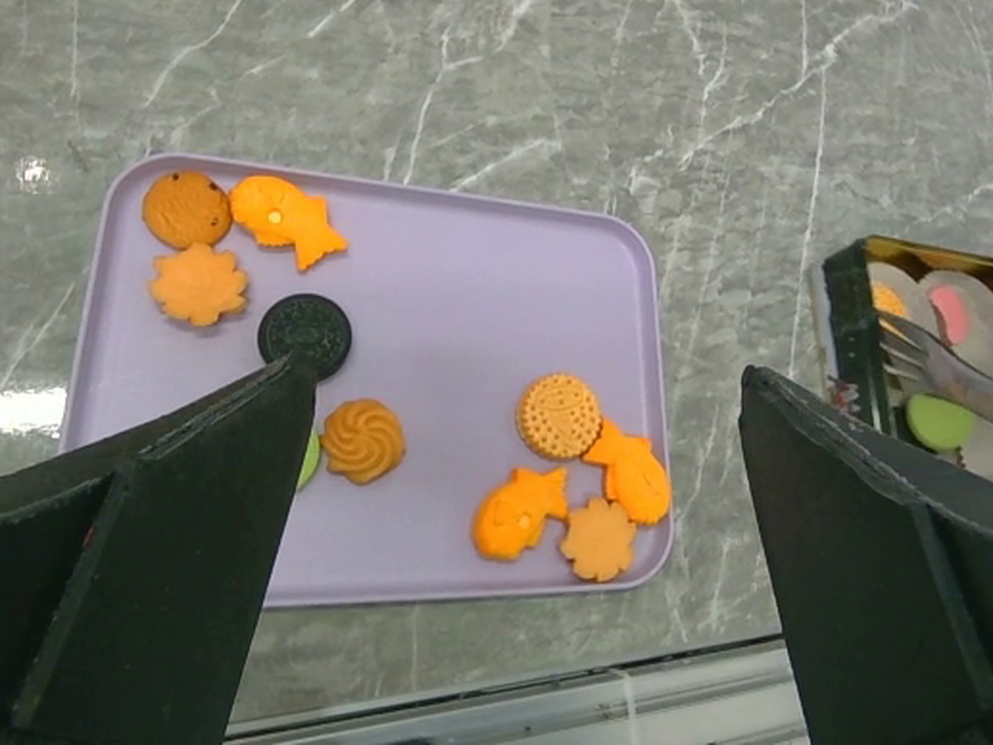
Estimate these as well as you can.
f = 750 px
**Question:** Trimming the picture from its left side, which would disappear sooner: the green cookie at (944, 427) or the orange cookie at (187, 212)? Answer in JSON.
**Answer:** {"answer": "the orange cookie"}

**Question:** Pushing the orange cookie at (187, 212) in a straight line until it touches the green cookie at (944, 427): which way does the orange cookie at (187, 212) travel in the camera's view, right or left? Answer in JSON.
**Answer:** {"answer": "right"}

